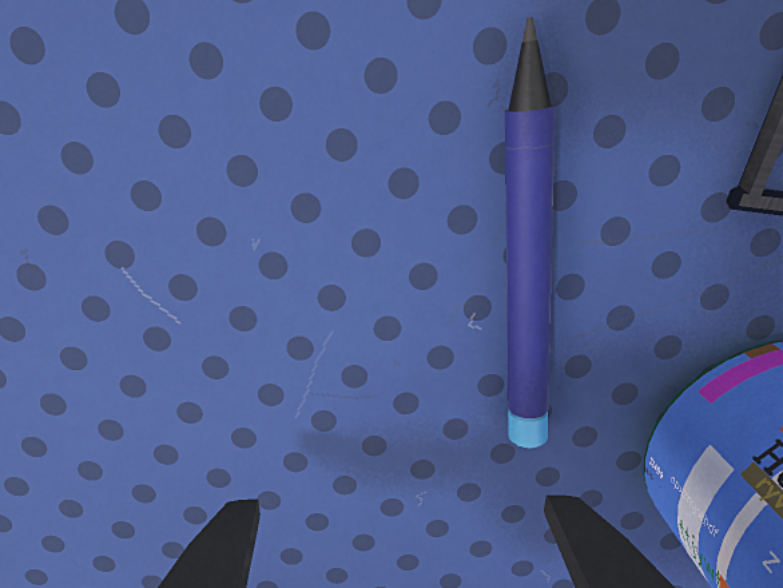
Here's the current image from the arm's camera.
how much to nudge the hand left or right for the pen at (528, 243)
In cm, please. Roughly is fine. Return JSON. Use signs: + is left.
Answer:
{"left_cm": -3}
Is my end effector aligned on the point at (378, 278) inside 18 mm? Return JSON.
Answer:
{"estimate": false}
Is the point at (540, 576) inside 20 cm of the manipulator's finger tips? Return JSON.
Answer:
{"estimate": true}
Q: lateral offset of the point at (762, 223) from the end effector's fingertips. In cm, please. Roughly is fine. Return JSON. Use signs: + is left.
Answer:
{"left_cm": -8}
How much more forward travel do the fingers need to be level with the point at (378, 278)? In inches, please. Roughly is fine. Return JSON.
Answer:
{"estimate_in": 1}
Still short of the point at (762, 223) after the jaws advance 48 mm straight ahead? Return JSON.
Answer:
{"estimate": false}
